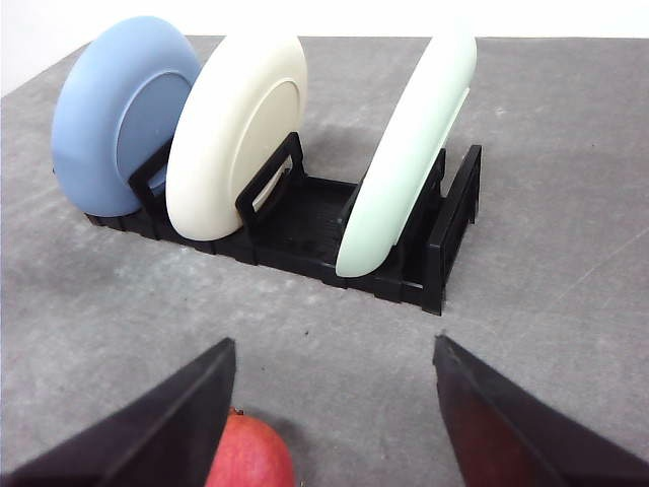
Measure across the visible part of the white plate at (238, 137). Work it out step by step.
Physical size ≈ 17.3 cm
Opposite edges: (182, 234), (283, 32)
Apparent size = √((283 - 182)² + (234 - 32)²) = 226 px
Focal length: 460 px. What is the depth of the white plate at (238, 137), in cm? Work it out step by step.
Depth = focal length · physical size / apparent size = 460 · 17.3 / 226 = 35.2 cm
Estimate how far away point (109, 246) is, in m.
0.484
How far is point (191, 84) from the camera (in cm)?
45.6
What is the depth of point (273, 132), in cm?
39.3
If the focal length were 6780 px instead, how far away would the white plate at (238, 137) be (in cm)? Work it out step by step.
Depth = focal length · physical size / apparent size = 6780 · 17.3 / 226 = 519.0 cm
